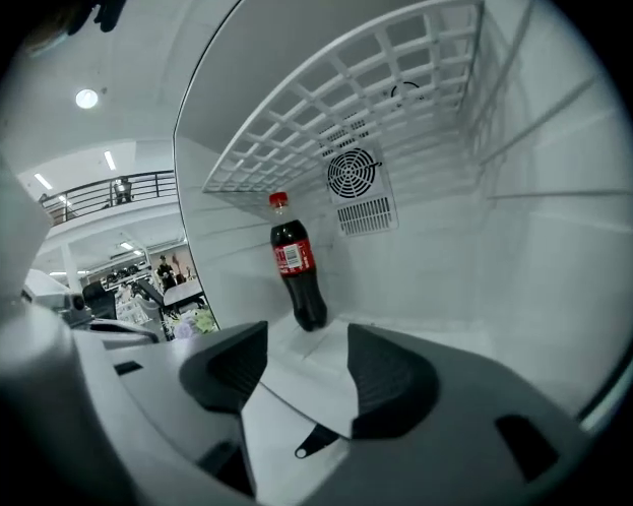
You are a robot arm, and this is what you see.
Query: What depth does the camera see the cola bottle at in inches? Just the number.
Result: 9.2
